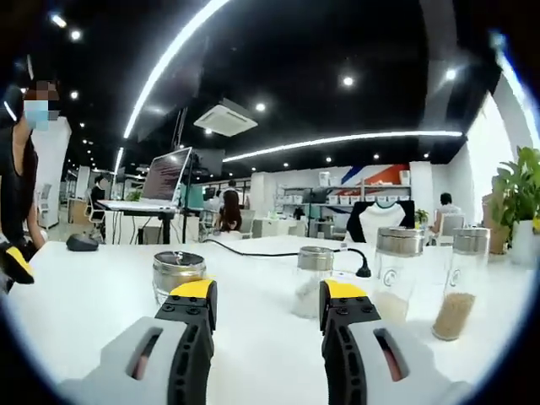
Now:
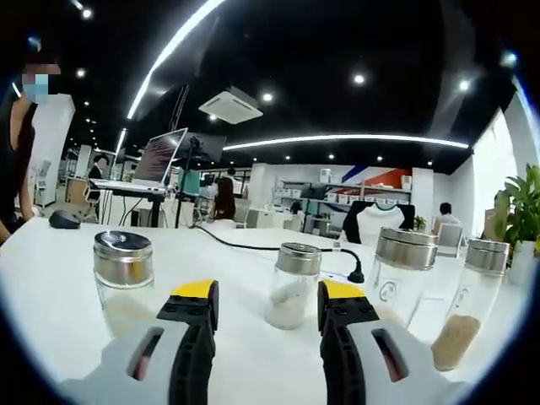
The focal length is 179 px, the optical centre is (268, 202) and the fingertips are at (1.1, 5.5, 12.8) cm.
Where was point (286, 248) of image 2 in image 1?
[305, 251]
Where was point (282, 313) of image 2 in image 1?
[306, 304]
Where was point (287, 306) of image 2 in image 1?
[310, 298]
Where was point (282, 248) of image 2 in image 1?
[301, 251]
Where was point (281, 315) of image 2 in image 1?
[305, 307]
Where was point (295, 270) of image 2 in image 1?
[315, 267]
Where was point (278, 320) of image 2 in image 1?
[302, 311]
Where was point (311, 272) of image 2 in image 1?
[326, 268]
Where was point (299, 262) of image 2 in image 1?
[317, 261]
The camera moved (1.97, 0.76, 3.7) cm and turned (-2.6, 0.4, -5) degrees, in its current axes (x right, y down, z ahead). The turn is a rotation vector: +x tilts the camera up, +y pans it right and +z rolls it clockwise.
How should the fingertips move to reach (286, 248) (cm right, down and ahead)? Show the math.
In image 1: (305, 251)
Lens distortion: too large to triangulate
Estimated depth ~ 16.8 cm
Right of the camera ~ 1.7 cm
Down from the camera ~ 4.5 cm
Offset = (right, down, depth) - fingertips = (1.7, 4.5, 16.8) - (1.1, 5.5, 12.8) = (0.6, -1.0, 4.0) cm
Would the fingertips close on that exact spot? no
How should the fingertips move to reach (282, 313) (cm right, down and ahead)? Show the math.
In image 1: (306, 304)
Lens distortion: too large to triangulate
Estimated depth ~ 15.1 cm
Right of the camera ~ 1.4 cm
Down from the camera ~ 11.0 cm
Offset = (right, down, depth) - fingertips = (1.4, 11.0, 15.1) - (1.1, 5.5, 12.8) = (0.3, 5.5, 2.3) cm
Would the fingertips close on that exact spot? no
